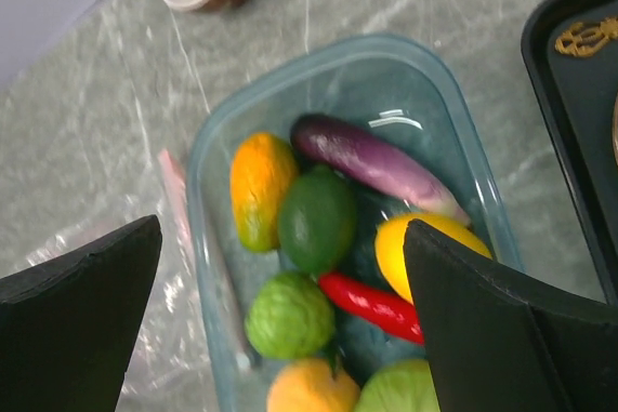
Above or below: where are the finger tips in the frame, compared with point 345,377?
In the frame, the finger tips are above point 345,377.
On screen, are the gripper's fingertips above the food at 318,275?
Yes.
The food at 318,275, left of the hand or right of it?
My answer: right.
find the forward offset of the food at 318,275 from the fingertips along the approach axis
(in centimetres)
7.8cm or so.
